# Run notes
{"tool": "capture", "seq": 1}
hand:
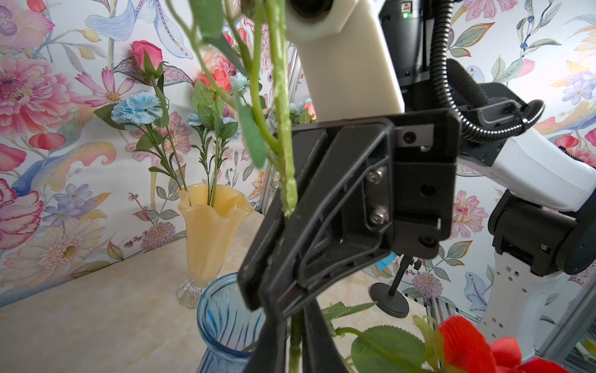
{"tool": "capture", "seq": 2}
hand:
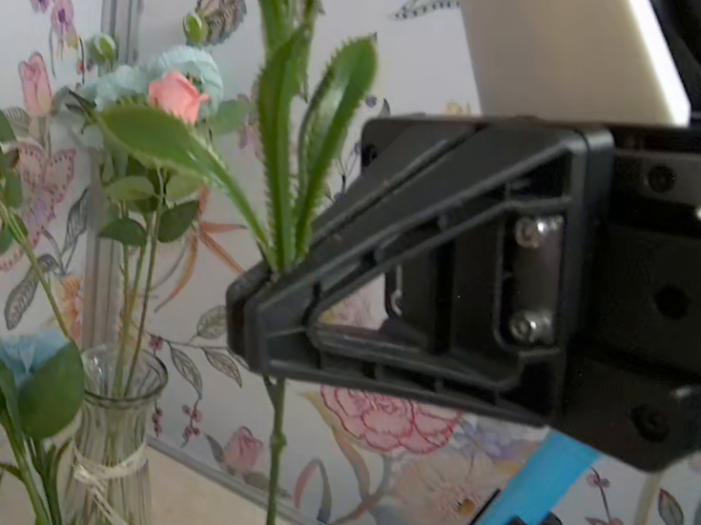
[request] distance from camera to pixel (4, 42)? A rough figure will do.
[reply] That's 61 centimetres.
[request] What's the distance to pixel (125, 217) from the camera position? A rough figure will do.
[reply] About 60 centimetres.
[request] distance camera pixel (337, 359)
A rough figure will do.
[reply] 14 centimetres.
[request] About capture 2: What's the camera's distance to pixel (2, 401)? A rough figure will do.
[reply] 29 centimetres, roughly.
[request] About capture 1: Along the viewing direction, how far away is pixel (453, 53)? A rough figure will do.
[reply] Roughly 63 centimetres.
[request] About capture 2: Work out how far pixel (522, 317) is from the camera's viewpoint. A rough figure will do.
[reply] It's roughly 15 centimetres from the lens.
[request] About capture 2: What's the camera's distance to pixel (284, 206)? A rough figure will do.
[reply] I'd say 12 centimetres.
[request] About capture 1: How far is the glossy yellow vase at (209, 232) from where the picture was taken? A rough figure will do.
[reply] The depth is 38 centimetres.
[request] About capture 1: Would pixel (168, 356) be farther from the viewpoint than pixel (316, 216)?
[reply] Yes
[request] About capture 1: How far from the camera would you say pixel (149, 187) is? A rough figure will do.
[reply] About 50 centimetres from the camera.
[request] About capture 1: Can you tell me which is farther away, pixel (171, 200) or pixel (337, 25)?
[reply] I'd go with pixel (171, 200).
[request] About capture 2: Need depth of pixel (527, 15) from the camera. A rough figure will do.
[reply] It's roughly 16 centimetres from the lens.
